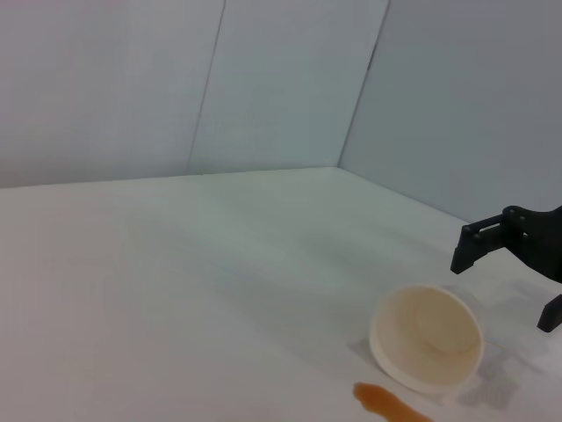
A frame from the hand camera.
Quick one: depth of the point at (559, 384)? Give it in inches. Around 17.2 inches.
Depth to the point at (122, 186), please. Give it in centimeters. Close to 54.9 centimeters.
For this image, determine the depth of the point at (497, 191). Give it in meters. Roughly 0.829 meters from the viewpoint.
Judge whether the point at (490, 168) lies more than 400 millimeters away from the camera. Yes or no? yes
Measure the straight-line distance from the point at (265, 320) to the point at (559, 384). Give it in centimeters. Straight line: 24.9 centimeters.
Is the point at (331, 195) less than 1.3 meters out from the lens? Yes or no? yes
